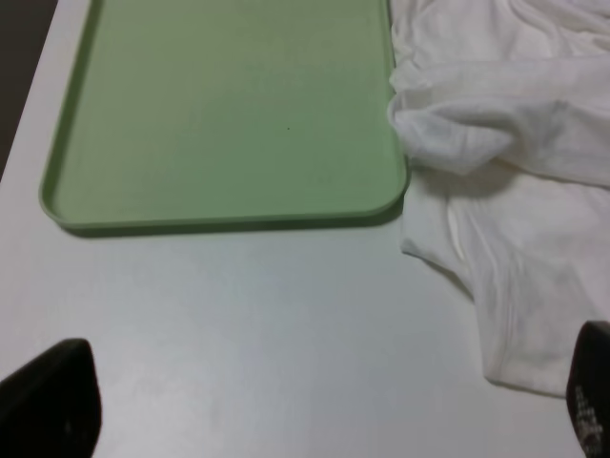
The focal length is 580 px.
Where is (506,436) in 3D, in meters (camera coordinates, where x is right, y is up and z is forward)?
(0.100, -0.104, 0.289)

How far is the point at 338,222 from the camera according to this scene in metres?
0.353

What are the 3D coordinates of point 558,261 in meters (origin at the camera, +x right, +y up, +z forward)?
(0.143, -0.020, 0.330)

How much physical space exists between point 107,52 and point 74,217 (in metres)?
0.144

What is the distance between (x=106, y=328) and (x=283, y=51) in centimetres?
22.3

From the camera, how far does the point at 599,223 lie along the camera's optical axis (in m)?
0.336

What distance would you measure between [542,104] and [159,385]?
0.844 ft

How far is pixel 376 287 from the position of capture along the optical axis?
0.331 m

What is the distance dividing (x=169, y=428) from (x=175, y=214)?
12.5cm

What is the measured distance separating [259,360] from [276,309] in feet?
0.098

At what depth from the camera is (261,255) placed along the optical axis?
13.56 inches

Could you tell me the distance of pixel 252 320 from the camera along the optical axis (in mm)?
324

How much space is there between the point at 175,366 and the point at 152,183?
119mm

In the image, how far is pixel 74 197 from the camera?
369mm

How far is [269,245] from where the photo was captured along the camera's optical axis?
0.347 metres

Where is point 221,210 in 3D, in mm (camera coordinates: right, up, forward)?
(-50, 10, 353)

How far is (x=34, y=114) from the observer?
0.411 m

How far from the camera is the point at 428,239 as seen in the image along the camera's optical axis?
0.340m
